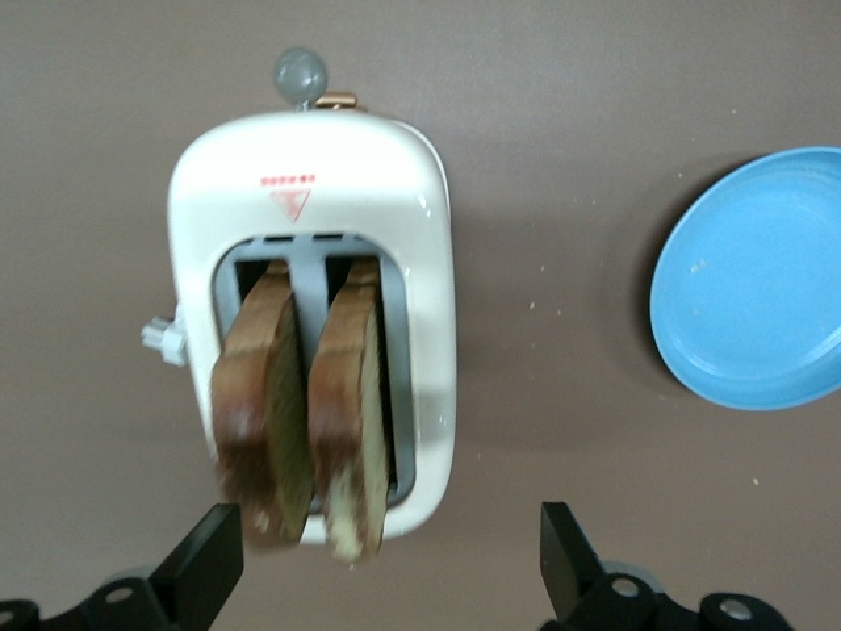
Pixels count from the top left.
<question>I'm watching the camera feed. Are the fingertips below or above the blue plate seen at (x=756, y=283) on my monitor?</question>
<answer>In the frame, the fingertips are below the blue plate seen at (x=756, y=283).</answer>
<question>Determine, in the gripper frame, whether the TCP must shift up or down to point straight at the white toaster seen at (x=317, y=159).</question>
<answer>For pointing at the white toaster seen at (x=317, y=159), the required vertical shift in the gripper frame is up.</answer>
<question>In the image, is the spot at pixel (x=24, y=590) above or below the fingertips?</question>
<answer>The spot at pixel (x=24, y=590) appears below the fingertips in the image.</answer>
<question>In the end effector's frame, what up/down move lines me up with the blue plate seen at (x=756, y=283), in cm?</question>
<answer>The up/down offset of the blue plate seen at (x=756, y=283) from the tool axis, in the tool frame, is 7 cm up.</answer>
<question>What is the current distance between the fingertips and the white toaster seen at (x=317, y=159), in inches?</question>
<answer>The white toaster seen at (x=317, y=159) is located 6 in from the end effector's fingertips.</answer>
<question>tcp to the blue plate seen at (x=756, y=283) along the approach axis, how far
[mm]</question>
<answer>The approach depth from the fingertips to the blue plate seen at (x=756, y=283) is about 228 mm.</answer>
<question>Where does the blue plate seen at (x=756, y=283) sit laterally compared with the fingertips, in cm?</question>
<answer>The arm's lateral step to align the jaws with the blue plate seen at (x=756, y=283) is 26 cm right.</answer>
